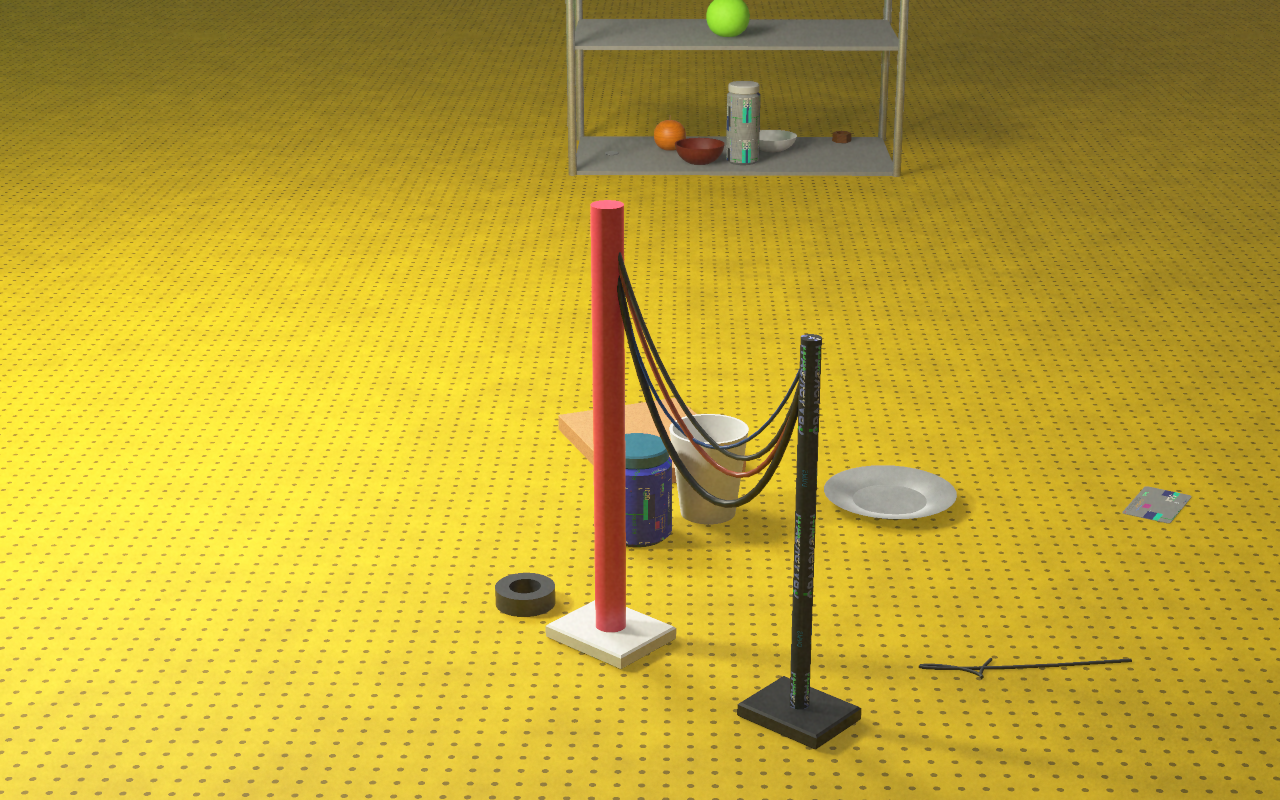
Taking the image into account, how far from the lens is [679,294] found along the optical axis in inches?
111.53

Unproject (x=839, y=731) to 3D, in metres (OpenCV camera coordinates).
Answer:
(0.175, 0.291, 1.667)

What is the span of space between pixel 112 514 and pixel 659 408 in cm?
66.5

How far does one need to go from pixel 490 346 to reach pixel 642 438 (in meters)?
0.64

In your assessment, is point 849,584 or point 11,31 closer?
point 849,584

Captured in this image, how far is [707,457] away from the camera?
1.68m

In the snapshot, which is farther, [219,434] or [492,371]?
[492,371]

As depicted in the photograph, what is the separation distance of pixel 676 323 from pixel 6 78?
228.0 cm

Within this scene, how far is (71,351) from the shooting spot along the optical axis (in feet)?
8.54

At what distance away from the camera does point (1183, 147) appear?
368.1cm

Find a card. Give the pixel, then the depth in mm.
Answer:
(1157,504), 2122 mm

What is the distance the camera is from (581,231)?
10.325ft

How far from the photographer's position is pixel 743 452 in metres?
2.06

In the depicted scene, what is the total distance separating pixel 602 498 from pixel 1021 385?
2.927ft

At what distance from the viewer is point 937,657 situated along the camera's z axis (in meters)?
1.80

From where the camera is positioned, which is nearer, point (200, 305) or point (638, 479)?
point (638, 479)

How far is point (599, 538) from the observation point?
5.851 feet

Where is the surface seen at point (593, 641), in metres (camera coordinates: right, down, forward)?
(-0.044, 0.229, 1.799)
